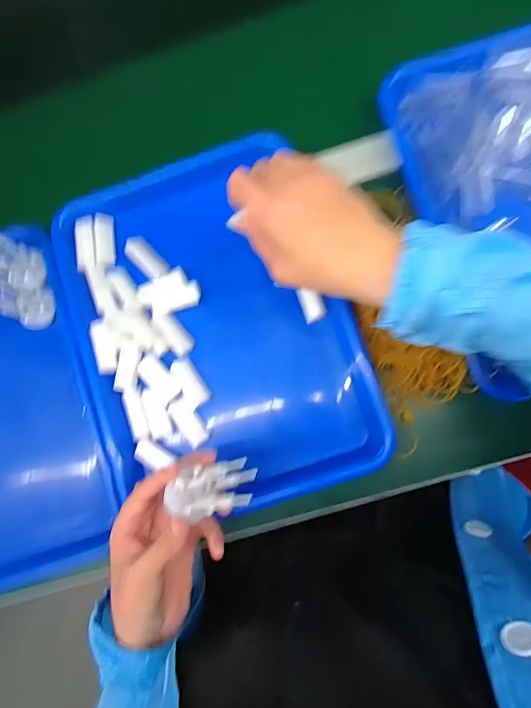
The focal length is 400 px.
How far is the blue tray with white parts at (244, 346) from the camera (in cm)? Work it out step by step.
Opposite edges: (157, 170), (271, 505)
Real span ≈ 33.9 cm
Span in pixels = √((271 - 157)² + (505 - 170)²) = 354 px
Distance = focal length × real span / span in pixels = 400 × 33.9 / 354 = 38.3 cm
